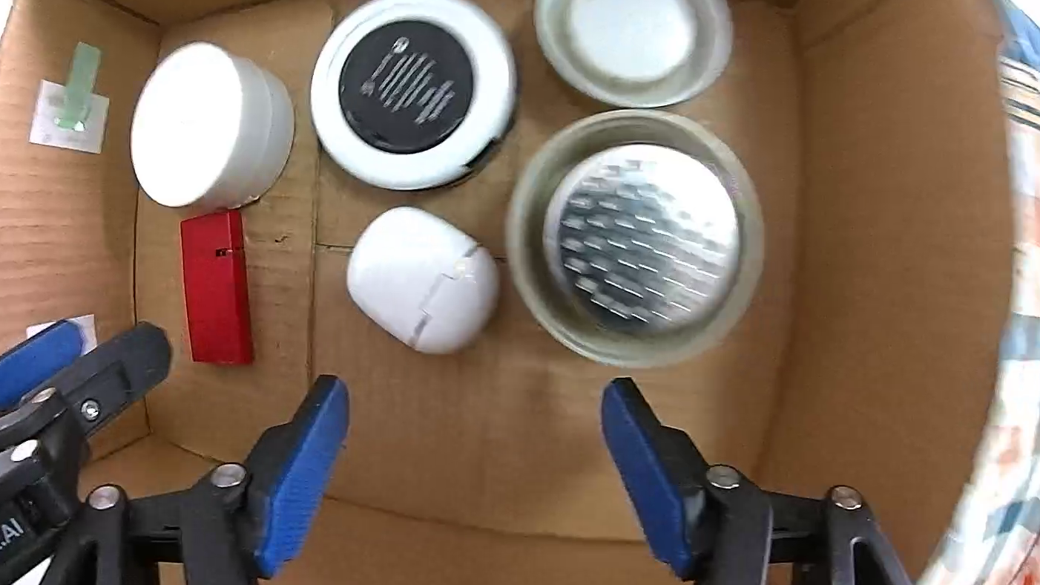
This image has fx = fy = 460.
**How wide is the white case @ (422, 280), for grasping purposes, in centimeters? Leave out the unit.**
4.8

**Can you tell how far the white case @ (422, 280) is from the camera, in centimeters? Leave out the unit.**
13.9

